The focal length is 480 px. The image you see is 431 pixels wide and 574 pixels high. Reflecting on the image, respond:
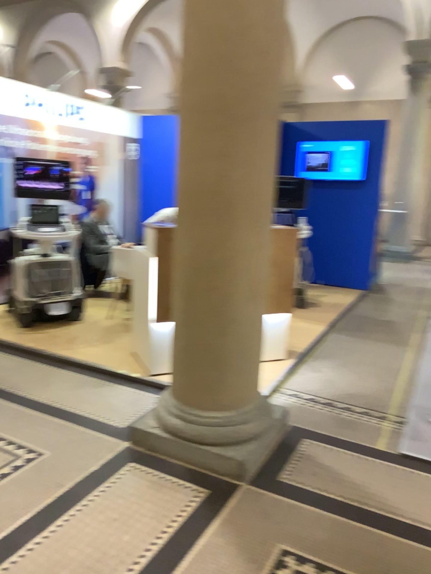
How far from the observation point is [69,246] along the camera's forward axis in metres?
4.76

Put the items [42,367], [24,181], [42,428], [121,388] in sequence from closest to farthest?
[42,428] < [121,388] < [42,367] < [24,181]

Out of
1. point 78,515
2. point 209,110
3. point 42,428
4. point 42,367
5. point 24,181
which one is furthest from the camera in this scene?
point 24,181

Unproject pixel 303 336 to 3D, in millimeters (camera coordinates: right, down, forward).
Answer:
(785, 495, 4230)

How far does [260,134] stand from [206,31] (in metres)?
0.53

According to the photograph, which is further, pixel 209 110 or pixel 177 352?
pixel 177 352

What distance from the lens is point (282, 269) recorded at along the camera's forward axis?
3.75 meters

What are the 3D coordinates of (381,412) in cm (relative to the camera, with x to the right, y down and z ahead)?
(114, 90, 325)

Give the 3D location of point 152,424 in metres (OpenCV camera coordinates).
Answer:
(-0.35, 0.82, 2.72)

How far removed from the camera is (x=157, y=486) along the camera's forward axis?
2336 mm

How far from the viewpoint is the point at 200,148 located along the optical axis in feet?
7.70

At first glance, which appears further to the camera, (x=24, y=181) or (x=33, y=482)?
(x=24, y=181)

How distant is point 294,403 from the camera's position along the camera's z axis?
332 cm

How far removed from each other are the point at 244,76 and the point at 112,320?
315 cm

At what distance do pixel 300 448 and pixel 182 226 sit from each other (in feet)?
4.72

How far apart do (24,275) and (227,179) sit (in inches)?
120

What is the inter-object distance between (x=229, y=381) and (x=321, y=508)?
748 mm

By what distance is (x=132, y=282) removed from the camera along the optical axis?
4.73 metres

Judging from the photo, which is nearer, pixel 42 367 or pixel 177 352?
pixel 177 352

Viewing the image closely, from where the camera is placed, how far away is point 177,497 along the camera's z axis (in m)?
2.26

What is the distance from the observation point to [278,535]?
2037mm

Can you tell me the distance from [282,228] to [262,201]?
4.30ft

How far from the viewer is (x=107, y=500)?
222 centimetres
